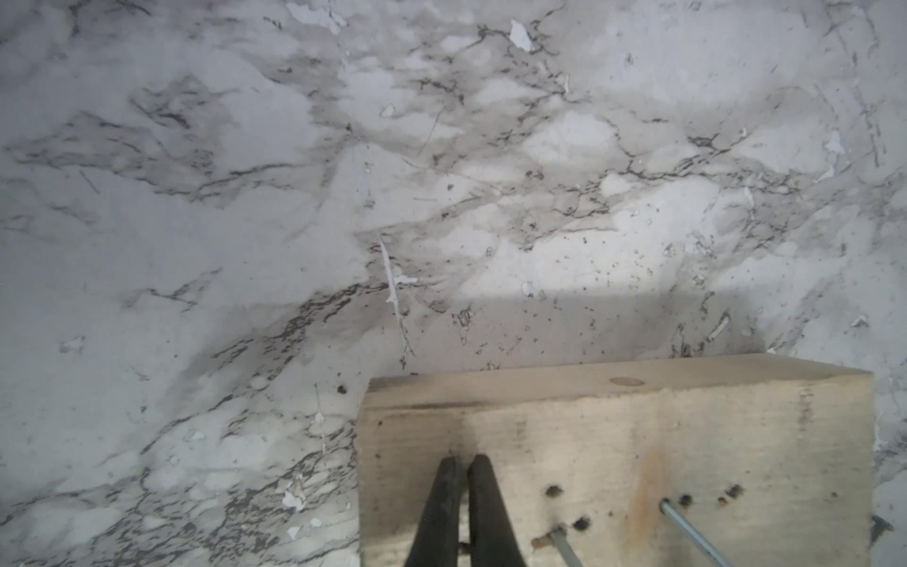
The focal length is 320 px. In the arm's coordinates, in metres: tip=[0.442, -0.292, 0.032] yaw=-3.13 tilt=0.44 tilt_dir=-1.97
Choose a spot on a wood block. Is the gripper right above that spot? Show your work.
Wood block: pixel (748, 432)
Going straight down, the gripper lands at: (446, 429)
Offset right in the picture ≈ 0.097 m
Offset up in the picture ≈ 0.004 m
Picture right, in the arm's axes = (cos(yaw), sin(yaw)) = (cos(-3.13), sin(-3.13)) = (-1.000, -0.012)
Picture up, in the arm's axes = (-sin(yaw), cos(yaw)) = (0.012, -1.000)
Move = offset right * picture right + offset up * picture up = 0.097 * (-1.000, -0.012) + 0.004 * (0.012, -1.000) = (-0.097, -0.005) m
Target = tip + move = (0.442, -0.292) + (-0.097, -0.005) = (0.345, -0.297) m
Distance to move = sqrt((-0.097)^2 + (-0.005)^2) = 0.097 m
Lined up (within 0.02 m)? 0.097 >= 0.02, so no
